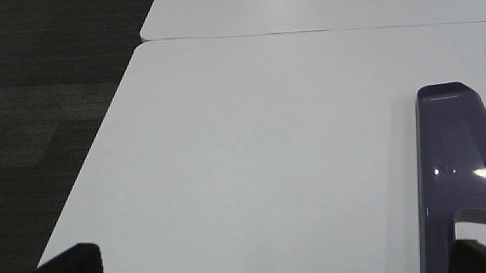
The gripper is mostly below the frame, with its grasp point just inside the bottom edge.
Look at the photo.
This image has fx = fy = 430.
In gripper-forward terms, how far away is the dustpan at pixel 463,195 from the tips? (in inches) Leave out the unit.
11.8
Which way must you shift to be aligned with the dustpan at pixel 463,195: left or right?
right
